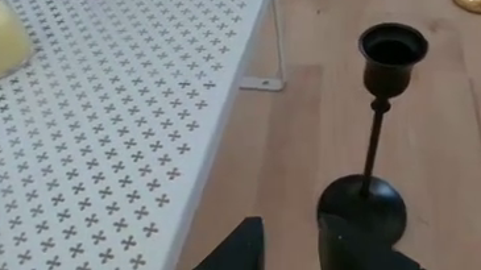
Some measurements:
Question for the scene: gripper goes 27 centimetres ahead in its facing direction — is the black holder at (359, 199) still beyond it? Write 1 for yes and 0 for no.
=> 0
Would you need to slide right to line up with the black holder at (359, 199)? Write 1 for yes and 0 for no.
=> 1
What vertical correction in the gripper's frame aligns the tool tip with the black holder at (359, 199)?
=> down 9.1 centimetres
